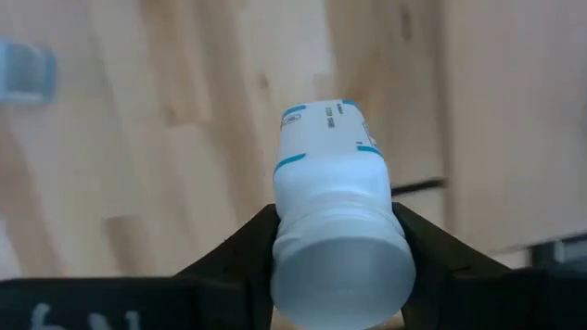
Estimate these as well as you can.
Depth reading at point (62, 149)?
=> 29.2cm
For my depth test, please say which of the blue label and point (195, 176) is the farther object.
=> point (195, 176)
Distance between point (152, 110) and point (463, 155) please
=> 27.2cm
